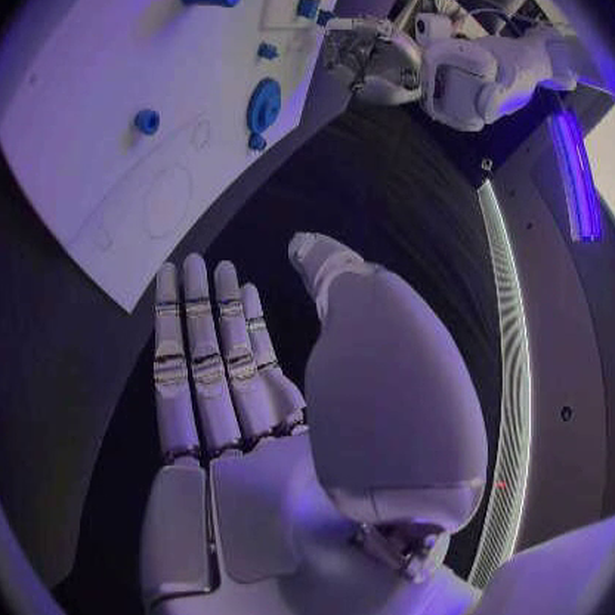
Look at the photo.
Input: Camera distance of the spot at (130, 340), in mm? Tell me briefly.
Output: Looking through the camera, the spot at (130, 340) is about 202 mm away.
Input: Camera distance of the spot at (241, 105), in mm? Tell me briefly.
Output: Looking through the camera, the spot at (241, 105) is about 180 mm away.
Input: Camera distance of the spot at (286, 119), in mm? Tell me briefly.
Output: Looking through the camera, the spot at (286, 119) is about 295 mm away.
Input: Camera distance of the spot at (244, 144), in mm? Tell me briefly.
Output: Looking through the camera, the spot at (244, 144) is about 236 mm away.
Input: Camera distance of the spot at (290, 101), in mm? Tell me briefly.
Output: Looking through the camera, the spot at (290, 101) is about 268 mm away.
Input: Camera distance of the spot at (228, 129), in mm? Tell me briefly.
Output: Looking through the camera, the spot at (228, 129) is about 187 mm away.
